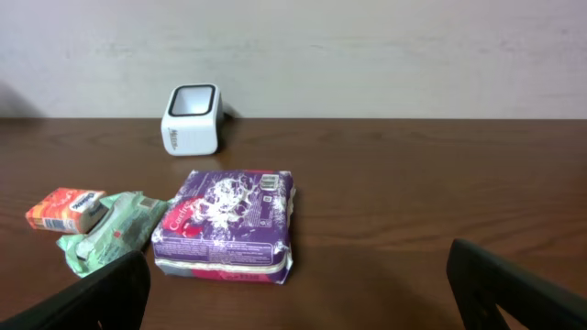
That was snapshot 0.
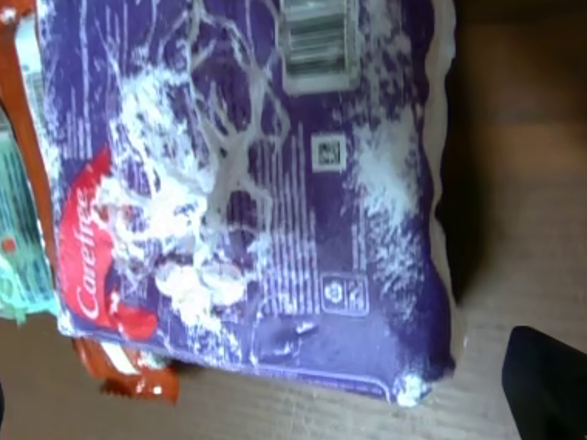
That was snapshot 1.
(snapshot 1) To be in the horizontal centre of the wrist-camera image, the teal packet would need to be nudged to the right.
